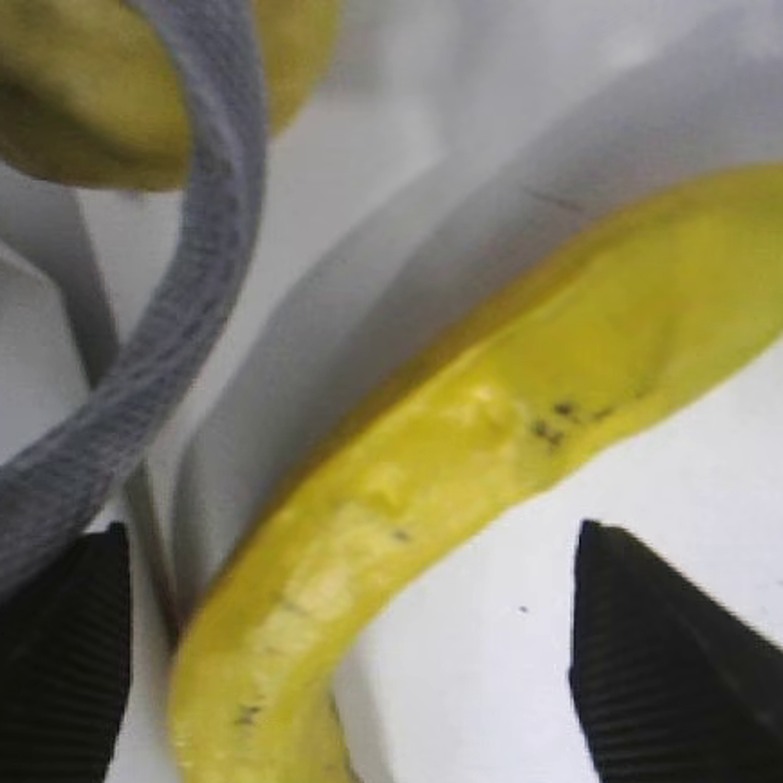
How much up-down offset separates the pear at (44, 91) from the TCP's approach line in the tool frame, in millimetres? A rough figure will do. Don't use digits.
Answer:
Sixty-two millimetres up.
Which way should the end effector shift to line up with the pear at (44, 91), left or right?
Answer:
Left.
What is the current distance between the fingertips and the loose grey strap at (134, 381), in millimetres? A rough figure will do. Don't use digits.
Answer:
Forty-one millimetres.
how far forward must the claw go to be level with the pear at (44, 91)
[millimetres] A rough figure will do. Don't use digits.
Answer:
Twenty-seven millimetres.
